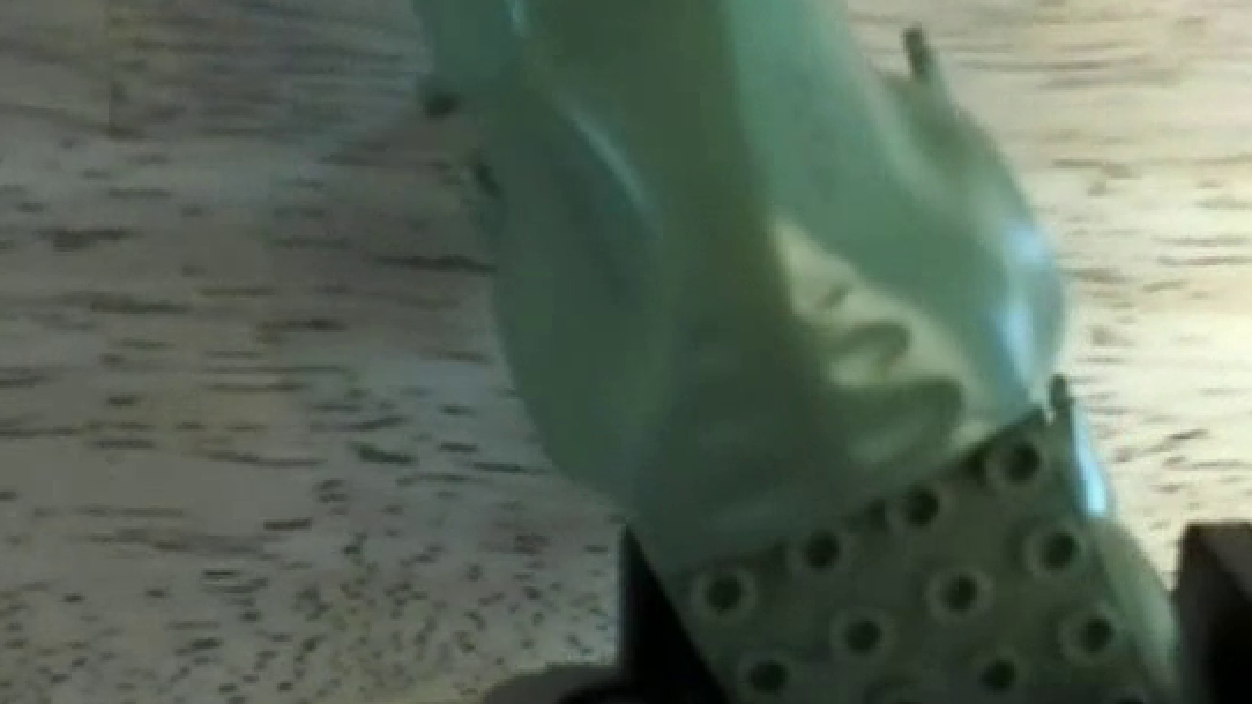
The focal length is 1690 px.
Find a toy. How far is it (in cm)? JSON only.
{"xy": [774, 271], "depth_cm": 12.1}
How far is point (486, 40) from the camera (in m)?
0.124
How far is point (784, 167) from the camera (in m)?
0.120
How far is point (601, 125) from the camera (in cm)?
12.1
